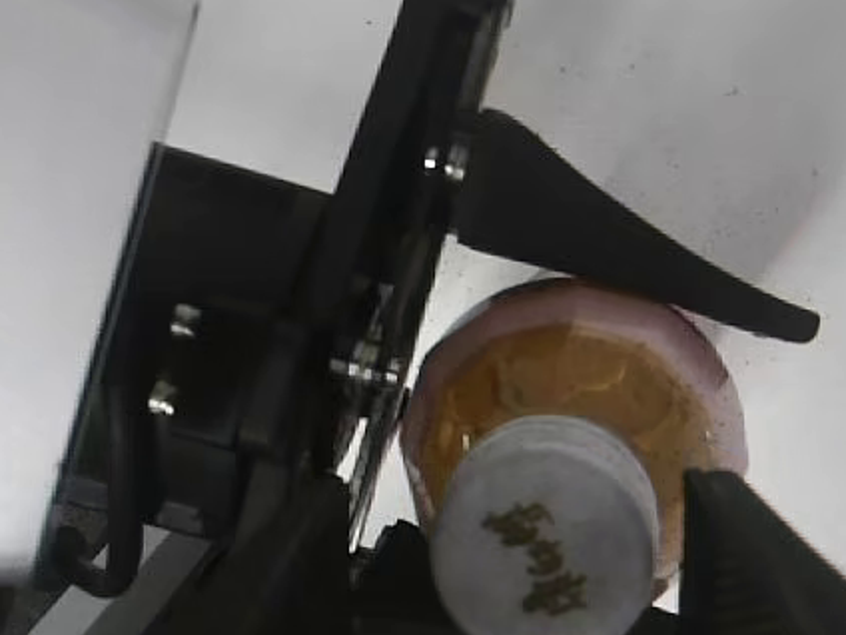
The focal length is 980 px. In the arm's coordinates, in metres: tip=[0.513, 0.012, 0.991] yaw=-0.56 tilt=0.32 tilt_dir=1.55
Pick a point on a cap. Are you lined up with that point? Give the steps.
Cap: pixel (543, 564)
Spot straight below the gripper: (518, 552)
Gap right in the picture: about 0.004 m
Gap up in the picture: about 0.001 m
Picture right, in the arm's axes = (cos(yaw), sin(yaw)) = (cos(-0.56), sin(-0.56)) = (0.847, -0.531)
Picture up, in the arm's axes = (-sin(yaw), cos(yaw)) = (0.531, 0.847)
Move = gap right * picture right + gap up * picture up = 0.004 * (0.847, -0.531) + 0.001 * (0.531, 0.847) = (0.004, -0.001) m
New position = tip + move = (0.513, 0.012) + (0.004, -0.001) = (0.517, 0.011) m
Distance to move = sqrt(0.004^2 + (-0.001)^2) = 0.004 m
Lined up (within 0.02 m)? 0.004 < 0.02, so yes
